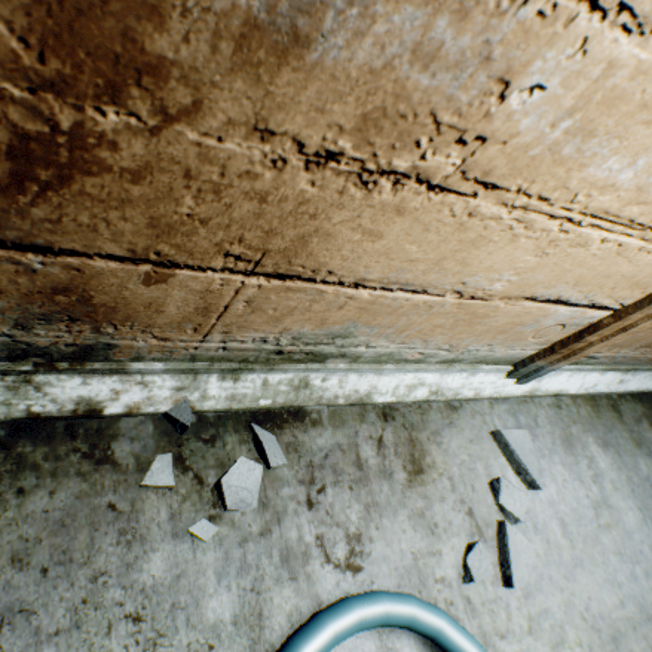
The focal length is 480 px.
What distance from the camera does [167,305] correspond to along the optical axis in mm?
1027

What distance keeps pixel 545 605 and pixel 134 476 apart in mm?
1567

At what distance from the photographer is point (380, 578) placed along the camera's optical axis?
59.0 inches

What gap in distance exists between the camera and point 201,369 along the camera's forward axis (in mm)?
1331

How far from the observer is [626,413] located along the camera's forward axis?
2.79 m

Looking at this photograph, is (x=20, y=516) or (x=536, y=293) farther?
(x=536, y=293)

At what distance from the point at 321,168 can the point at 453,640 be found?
4.48 feet

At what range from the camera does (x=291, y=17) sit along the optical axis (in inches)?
22.2

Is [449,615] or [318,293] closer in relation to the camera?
[318,293]

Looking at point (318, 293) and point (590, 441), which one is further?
point (590, 441)

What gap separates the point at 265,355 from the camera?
141 cm

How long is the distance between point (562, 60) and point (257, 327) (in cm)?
81

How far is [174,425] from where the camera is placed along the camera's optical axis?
4.49ft

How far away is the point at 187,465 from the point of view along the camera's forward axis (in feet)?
4.40

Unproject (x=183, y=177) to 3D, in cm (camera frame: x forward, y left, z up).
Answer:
(73, 22, 23)

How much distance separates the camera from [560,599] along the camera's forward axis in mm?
1857

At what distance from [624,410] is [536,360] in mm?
1127

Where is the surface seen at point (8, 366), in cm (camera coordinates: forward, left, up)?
(106, 76, -10)

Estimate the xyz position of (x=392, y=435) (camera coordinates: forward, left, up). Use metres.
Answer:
(1.82, -0.24, -0.42)

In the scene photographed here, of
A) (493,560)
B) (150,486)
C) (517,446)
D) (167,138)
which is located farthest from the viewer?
(517,446)

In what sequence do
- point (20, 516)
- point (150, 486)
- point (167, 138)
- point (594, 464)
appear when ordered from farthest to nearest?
point (594, 464) > point (150, 486) > point (20, 516) > point (167, 138)

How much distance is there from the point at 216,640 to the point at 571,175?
4.41 feet

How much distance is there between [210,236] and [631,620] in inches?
89.6
